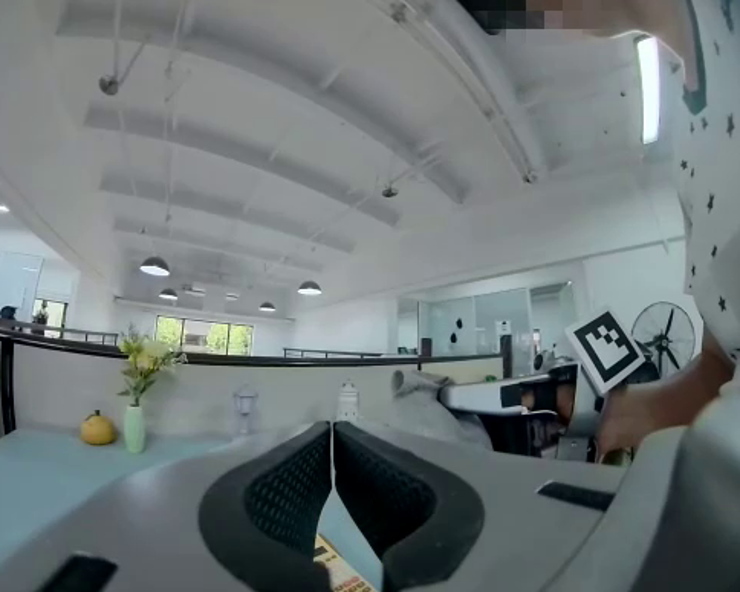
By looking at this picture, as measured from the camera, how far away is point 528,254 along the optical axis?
3032 millimetres

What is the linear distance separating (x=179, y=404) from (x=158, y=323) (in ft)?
17.765

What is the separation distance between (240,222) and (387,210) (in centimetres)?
295.0

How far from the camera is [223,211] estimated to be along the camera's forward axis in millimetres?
3680

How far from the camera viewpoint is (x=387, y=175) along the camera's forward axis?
136.61 inches

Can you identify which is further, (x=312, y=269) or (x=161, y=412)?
(x=312, y=269)

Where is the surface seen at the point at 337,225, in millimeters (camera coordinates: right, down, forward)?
(-665, -1495, 4746)

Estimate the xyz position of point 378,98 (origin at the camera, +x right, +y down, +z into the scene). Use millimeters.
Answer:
(176, -2190, 2171)

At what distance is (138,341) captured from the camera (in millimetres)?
391

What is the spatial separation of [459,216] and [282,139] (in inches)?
121.74

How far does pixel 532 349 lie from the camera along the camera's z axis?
12.900ft

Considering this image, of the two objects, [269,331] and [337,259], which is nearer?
[269,331]

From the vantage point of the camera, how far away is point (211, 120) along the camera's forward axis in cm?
210.2

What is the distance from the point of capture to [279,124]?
2420 millimetres

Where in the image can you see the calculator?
[347, 586]

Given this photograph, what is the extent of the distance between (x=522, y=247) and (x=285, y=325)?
5.112 metres

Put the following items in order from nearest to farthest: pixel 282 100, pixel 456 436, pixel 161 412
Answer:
pixel 456 436 → pixel 161 412 → pixel 282 100

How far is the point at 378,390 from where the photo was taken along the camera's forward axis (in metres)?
1.082
